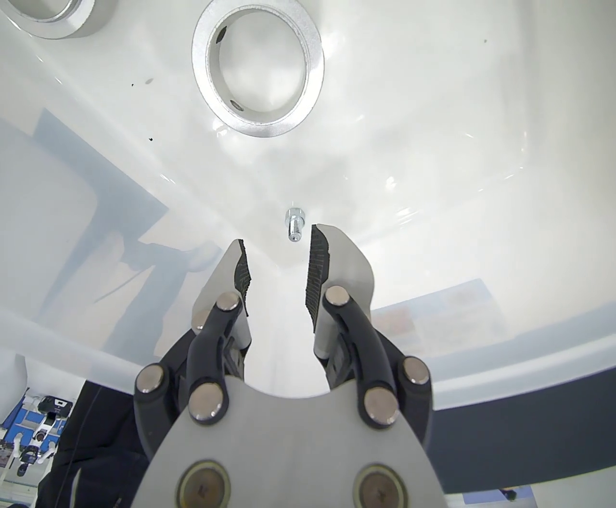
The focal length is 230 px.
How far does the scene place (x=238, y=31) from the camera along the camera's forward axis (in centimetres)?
8.5

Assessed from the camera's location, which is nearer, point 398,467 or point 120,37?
point 398,467

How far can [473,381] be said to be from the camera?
3.44 inches

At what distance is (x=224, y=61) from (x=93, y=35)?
0.175ft

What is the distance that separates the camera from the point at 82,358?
7.2 cm

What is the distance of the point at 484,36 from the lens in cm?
8.3

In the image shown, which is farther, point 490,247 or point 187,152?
point 490,247

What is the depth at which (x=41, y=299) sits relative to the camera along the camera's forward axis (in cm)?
7.2

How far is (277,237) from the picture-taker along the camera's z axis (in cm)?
15.9

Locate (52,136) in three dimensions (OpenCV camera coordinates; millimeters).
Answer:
(-125, -55, 110)

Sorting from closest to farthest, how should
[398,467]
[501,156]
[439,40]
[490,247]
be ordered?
[398,467], [439,40], [501,156], [490,247]

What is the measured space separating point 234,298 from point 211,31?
9.9 centimetres

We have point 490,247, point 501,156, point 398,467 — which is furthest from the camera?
point 490,247

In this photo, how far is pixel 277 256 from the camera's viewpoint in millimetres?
172

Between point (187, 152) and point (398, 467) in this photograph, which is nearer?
point (398, 467)

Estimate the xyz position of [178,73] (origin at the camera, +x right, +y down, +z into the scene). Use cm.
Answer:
(-5.0, -7.2, 9.5)

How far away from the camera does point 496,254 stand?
6.18 inches

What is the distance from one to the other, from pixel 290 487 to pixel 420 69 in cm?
14.3

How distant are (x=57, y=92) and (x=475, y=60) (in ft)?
0.61

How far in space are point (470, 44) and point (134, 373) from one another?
0.18 metres

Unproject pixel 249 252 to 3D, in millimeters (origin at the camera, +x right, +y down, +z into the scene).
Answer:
(-35, 6, 168)

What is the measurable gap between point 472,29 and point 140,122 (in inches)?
5.87

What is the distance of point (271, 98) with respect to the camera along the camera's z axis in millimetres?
102
